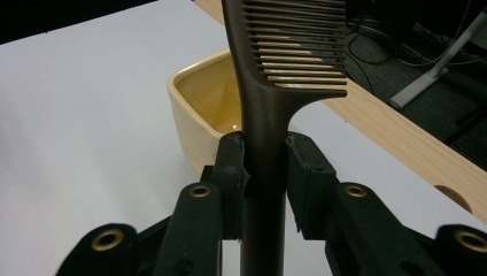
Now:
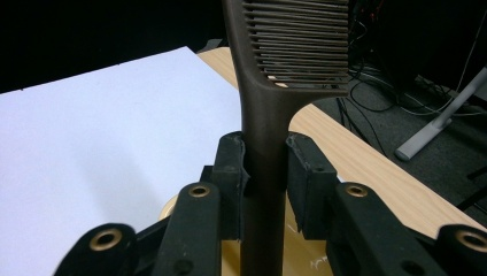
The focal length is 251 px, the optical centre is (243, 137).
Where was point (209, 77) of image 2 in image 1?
[204, 20]
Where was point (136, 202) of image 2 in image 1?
[151, 111]
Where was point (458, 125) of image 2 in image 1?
[454, 75]
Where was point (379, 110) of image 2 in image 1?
[376, 63]
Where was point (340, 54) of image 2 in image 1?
moved
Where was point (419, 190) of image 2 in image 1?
[377, 105]
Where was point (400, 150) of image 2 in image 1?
[393, 99]
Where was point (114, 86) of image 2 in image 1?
[123, 30]
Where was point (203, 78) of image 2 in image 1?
[199, 21]
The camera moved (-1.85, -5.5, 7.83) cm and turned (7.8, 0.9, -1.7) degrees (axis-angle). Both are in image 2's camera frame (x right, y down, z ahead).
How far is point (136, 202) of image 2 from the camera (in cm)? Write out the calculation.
Match in image 1: (151, 111)
Lens distortion: small
Without the rotation = (151, 111) rotated by (-7.8, -0.9, 1.7) degrees = (147, 142)
Disparity in y = 142 - 202 = -60 px
Pixels from centre = 142 - 137 = 5 px
Depth = (focal length * move down - pixels from centre * move ahead) / disparity = (251 * (-5.5) - 5 * 7.83) / (-60) = (-1380.5 - 39.15) / (-60) = -1419.65 / (-60) = 23.7 cm
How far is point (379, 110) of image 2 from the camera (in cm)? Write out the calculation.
Match in image 1: (376, 63)
Lens distortion: small
Without the rotation = (376, 63) rotated by (-7.8, -0.9, 1.7) degrees = (369, 103)
Disparity in x = 369 - 379 = -10 px
Pixels from centre = 369 - 243 = 126 px
Depth = (focal length * move right - pixels from centre * move ahead) / disparity = (251 * (-1.85) - 126 * 7.83) / (-10) = (-464.35 - 986.58) / (-10) = -1450.93 / (-10) = 145.1 cm
